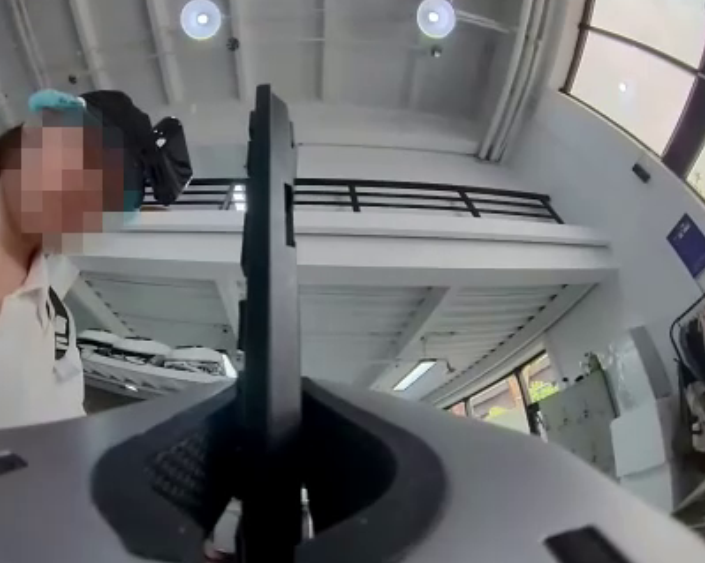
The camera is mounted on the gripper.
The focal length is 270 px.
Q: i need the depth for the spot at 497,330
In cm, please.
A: 369.3 cm
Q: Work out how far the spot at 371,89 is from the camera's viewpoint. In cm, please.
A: 381.3 cm
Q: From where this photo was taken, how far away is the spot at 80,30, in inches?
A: 62.7 in
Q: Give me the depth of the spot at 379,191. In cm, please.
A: 289.6 cm
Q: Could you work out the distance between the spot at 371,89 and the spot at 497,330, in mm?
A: 4014 mm
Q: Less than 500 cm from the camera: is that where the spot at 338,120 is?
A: yes
